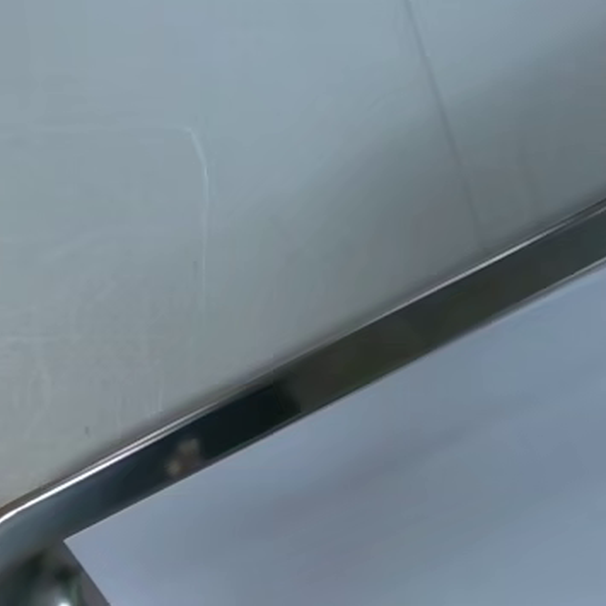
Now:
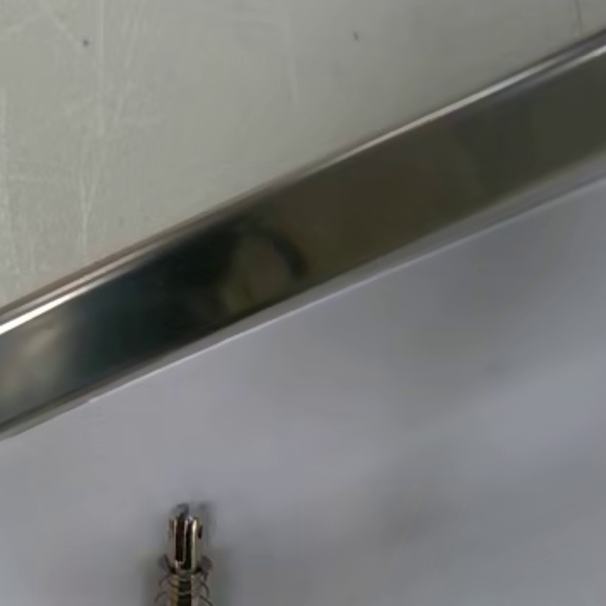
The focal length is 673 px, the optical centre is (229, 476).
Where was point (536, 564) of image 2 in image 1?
[496, 560]
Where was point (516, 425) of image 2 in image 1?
[472, 467]
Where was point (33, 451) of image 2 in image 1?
[161, 499]
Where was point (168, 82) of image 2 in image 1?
[243, 276]
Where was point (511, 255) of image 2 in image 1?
[458, 361]
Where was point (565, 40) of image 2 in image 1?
[479, 236]
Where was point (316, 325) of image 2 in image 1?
[338, 411]
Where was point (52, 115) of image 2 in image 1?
[176, 298]
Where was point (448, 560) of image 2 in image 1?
[435, 560]
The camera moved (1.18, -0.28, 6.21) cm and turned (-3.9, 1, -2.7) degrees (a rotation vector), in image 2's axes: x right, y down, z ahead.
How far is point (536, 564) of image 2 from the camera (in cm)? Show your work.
Same point in image 1: (496, 560)
Lens distortion: small
Corrected for the turn = (496, 560) rotated by (3.9, -1, 2.7) degrees = (478, 525)
Parallax in x = 478 - 536 = -58 px
Pixels from centre = 478 - 229 = 249 px
Depth = (focal length * move right - pixels from centre * move ahead) / parallax = (673 * 1.18 - 249 * 6.21) / (-58) = (794.14 - 1546.29) / (-58) = -752.15 / (-58) = 13.0 cm
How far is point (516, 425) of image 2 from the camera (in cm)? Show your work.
Same point in image 1: (472, 467)
Lens distortion: small
Corrected for the turn = (472, 467) rotated by (3.9, -1, 2.7) degrees = (461, 432)
Parallax in x = 461 - 516 = -55 px
Pixels from centre = 461 - 229 = 232 px
Depth = (focal length * move right - pixels from centre * move ahead) / parallax = (673 * 1.18 - 232 * 6.21) / (-55) = (794.14 - 1440.72) / (-55) = -646.58 / (-55) = 11.8 cm
